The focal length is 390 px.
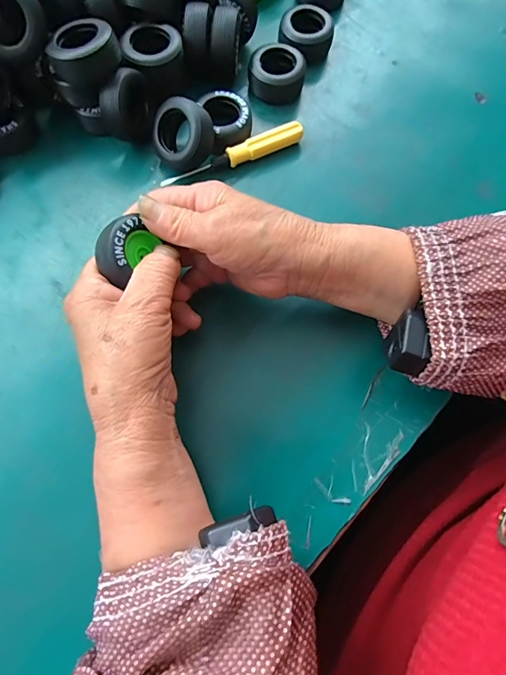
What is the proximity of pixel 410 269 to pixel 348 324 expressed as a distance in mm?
64

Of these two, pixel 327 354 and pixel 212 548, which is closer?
pixel 212 548

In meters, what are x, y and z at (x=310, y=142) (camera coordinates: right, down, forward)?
(0.049, -0.168, 0.341)

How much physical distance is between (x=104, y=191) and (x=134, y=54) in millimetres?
106

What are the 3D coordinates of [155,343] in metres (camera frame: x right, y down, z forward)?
(-0.050, 0.003, 0.203)

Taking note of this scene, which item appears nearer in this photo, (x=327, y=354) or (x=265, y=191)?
(x=327, y=354)

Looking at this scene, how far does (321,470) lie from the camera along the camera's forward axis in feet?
0.830

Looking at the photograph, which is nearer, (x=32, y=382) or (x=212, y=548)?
(x=212, y=548)

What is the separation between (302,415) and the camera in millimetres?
268

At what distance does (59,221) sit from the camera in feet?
1.006

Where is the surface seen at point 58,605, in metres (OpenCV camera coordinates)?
(-0.114, 0.158, 0.232)

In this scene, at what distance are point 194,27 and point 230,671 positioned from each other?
414mm

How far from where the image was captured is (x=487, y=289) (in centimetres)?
21.2

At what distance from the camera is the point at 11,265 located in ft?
0.969

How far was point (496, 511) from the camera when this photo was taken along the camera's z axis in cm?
20.3

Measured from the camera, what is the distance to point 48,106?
0.348 m

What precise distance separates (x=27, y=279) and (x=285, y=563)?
25.9 cm

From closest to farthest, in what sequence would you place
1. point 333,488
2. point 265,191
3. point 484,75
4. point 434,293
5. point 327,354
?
point 434,293, point 333,488, point 327,354, point 265,191, point 484,75

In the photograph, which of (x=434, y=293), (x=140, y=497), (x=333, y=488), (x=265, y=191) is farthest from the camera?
(x=265, y=191)

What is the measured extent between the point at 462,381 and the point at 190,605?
0.180m

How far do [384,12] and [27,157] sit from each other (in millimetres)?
366

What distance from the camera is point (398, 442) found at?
0.842 feet

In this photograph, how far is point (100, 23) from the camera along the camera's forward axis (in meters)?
0.280
